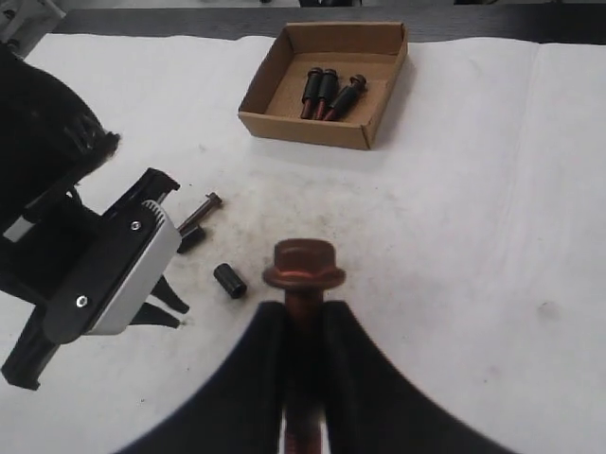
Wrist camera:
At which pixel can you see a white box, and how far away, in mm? Not in view
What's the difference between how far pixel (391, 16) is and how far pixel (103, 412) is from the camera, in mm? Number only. 176
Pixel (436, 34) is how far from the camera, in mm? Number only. 558
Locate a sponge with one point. Not in view
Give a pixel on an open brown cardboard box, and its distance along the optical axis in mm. (300, 131), 506 millimetres
